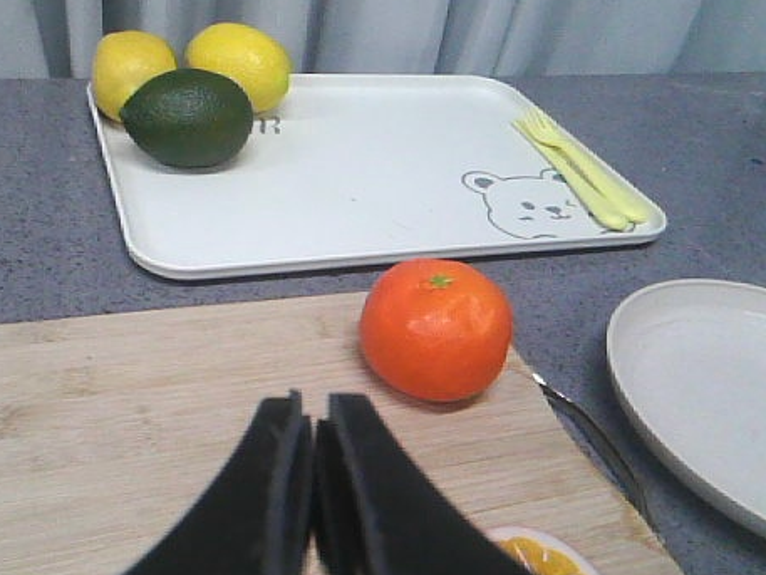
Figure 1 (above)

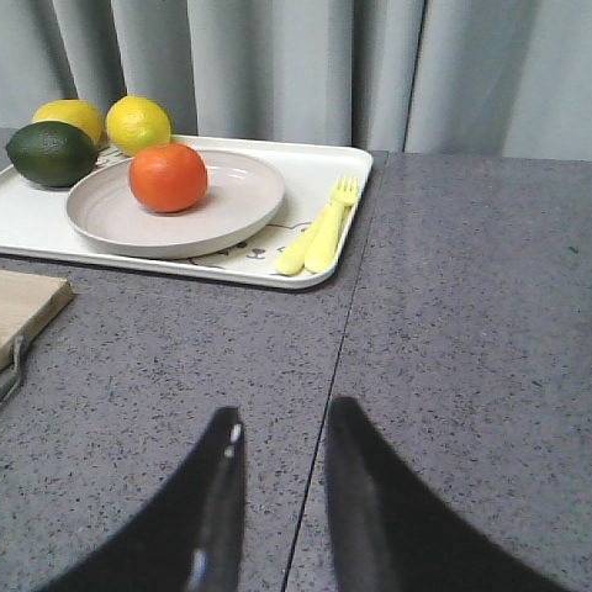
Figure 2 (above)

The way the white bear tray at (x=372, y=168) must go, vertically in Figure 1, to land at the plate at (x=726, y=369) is down.
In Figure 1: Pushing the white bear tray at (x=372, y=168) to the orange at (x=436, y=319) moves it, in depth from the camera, closer
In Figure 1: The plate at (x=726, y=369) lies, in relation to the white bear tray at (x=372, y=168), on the right side of it in the image.
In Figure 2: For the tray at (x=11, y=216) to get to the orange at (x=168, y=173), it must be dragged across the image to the right.
